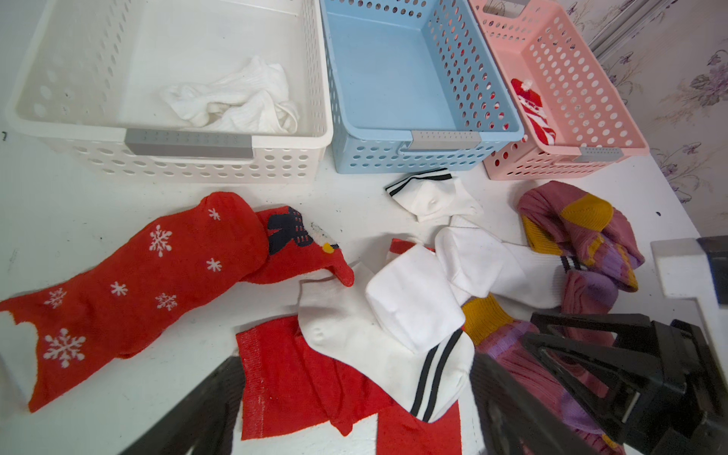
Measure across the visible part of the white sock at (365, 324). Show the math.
Real span ≈ 16.7 cm
Endpoints: (301, 282), (462, 389)
Span in pixels = √((462 − 301)² + (389 − 282)²) = 193 px
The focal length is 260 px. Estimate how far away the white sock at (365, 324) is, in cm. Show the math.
Depth = focal length × real span ÷ span in pixels = 260 × 16.7 ÷ 193 = 22.5 cm
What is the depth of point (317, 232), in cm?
23.8
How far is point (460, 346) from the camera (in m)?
0.236
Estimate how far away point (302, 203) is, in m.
0.277
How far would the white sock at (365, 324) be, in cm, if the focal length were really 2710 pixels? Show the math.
Depth = focal length × real span ÷ span in pixels = 2710 × 16.7 ÷ 193 = 234.5 cm
